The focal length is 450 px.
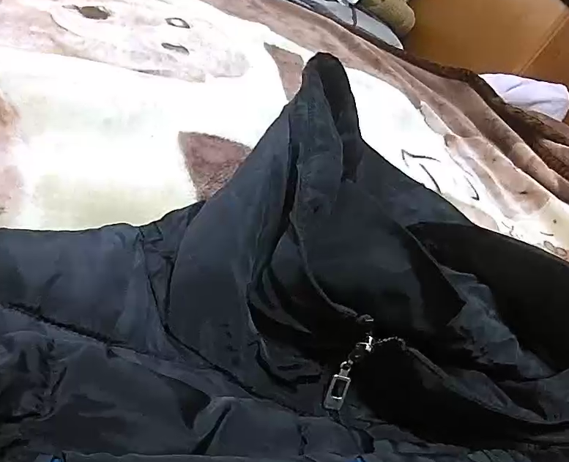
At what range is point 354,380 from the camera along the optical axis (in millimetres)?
207

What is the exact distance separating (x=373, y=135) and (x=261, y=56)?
17.4 centimetres

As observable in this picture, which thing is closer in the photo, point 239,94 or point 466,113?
point 239,94

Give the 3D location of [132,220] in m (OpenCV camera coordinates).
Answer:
(-0.088, -0.008, 0.256)

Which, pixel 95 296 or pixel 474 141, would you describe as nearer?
pixel 95 296

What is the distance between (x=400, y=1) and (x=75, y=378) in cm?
157.2

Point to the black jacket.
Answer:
(143, 384)

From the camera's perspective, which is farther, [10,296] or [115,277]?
[115,277]

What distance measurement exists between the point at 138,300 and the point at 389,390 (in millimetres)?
123

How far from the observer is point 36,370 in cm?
11.7

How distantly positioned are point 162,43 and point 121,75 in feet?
0.376

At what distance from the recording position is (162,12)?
53.2 cm

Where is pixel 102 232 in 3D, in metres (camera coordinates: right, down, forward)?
(-0.085, -0.002, 0.202)

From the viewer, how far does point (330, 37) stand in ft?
2.582

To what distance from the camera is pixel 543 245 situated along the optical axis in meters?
0.654

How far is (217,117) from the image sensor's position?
1.276 feet

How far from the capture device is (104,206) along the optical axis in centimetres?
25.3

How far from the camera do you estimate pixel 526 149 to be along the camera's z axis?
32.76 inches
